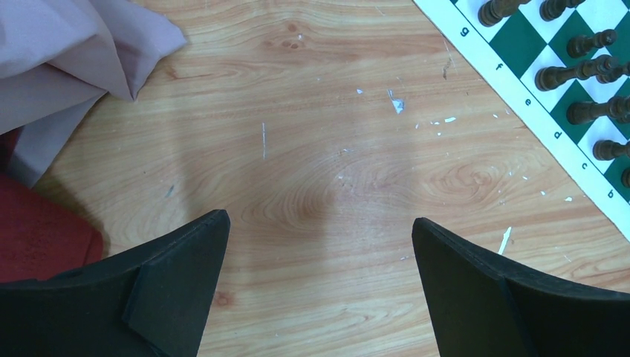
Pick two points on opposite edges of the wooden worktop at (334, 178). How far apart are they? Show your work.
True size ≈ 36.6 cm
Endpoints: (43, 178), (569, 178)
Size in pixels = 569 - 43 = 526 px
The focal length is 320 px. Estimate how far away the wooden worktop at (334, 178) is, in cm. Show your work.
Distance = focal length * true size / size in pixels = 320 * 36.6 / 526 = 22.3 cm
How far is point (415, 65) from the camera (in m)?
0.222
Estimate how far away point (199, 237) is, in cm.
11.6
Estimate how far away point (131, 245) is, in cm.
19.1
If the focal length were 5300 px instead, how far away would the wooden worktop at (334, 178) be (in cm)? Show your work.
Distance = focal length * true size / size in pixels = 5300 * 36.6 / 526 = 368.8 cm
